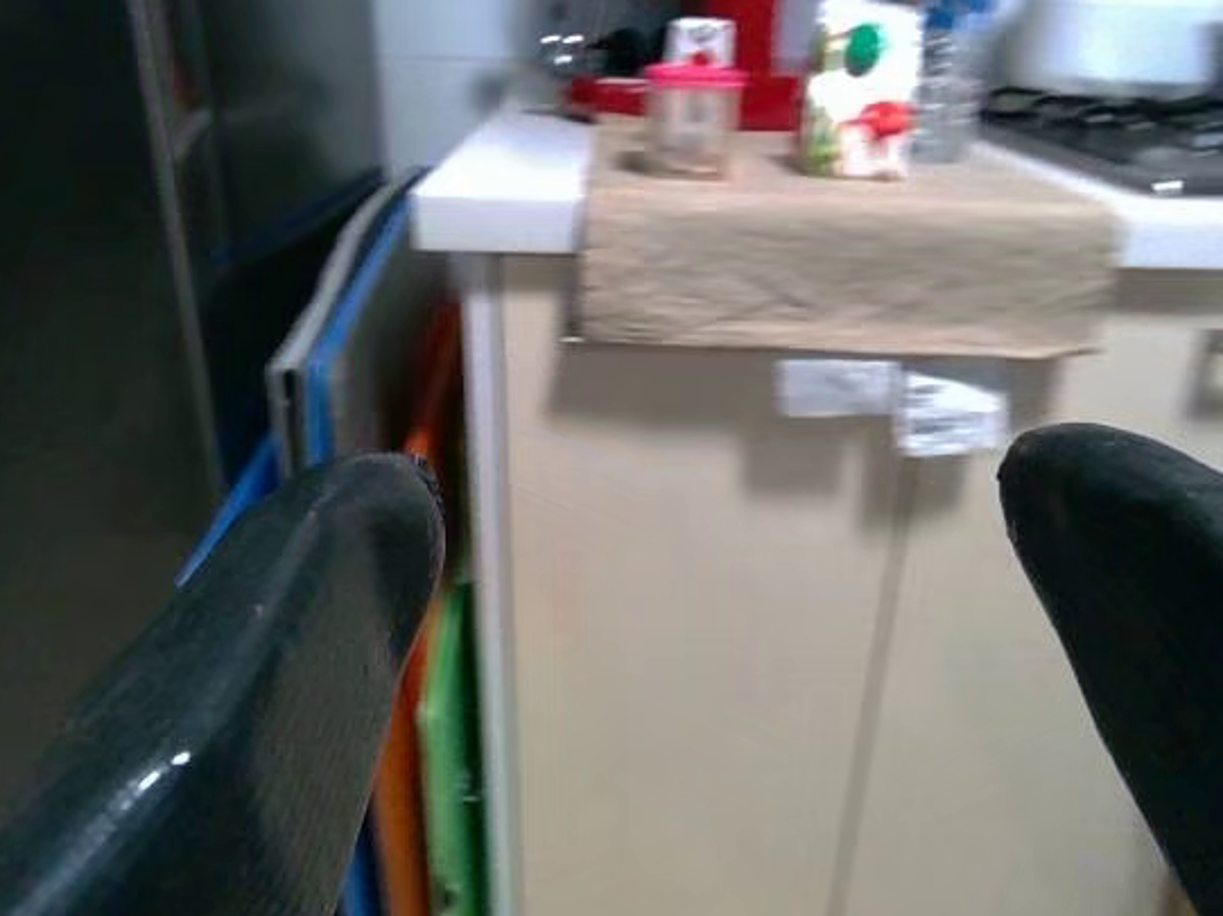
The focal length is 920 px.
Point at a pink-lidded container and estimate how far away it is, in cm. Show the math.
Pixel: (692, 93)
Edge pixels: (695, 64), (695, 175)
Span in the image = 175 - 64 = 111 px
Actual span ≈ 6.6 cm
Depth = focal length * actual span / span in the image = 920 * 6.6 / 111 = 54.7 cm
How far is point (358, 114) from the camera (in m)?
0.852
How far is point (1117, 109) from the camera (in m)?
0.825
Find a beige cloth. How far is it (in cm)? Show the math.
Pixel: (973, 256)
Edge pixels: (587, 230), (1112, 268)
Span in the image = sqrt((1112 - 587)^2 + (268 - 230)^2) = 526 px
Actual span ≈ 31.4 cm
Depth = focal length * actual span / span in the image = 920 * 31.4 / 526 = 54.9 cm
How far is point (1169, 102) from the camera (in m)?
0.826
